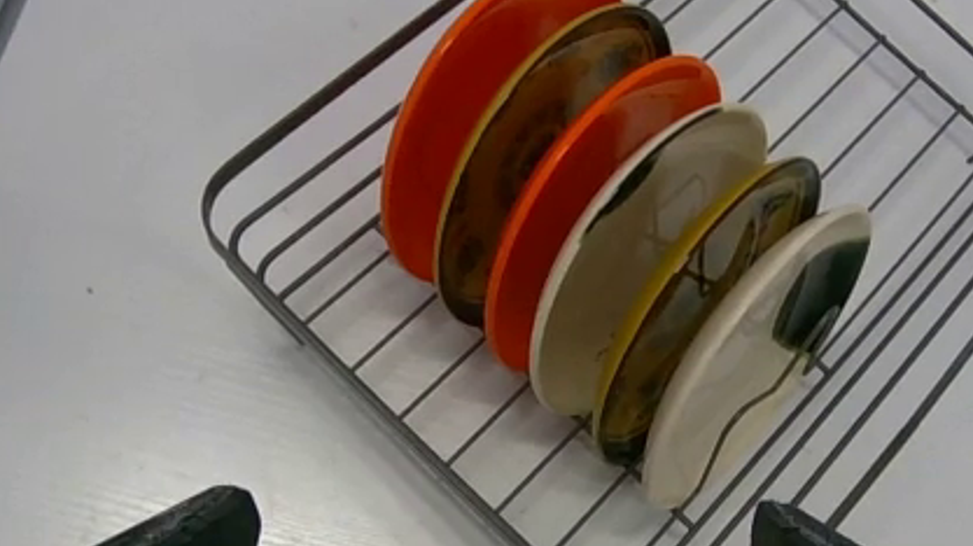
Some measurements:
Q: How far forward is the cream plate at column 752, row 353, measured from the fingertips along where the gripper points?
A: 15.8 cm
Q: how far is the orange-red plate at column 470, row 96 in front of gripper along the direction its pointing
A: 22.0 cm
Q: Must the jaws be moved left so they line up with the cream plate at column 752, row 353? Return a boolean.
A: false
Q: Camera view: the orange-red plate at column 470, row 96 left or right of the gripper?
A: left
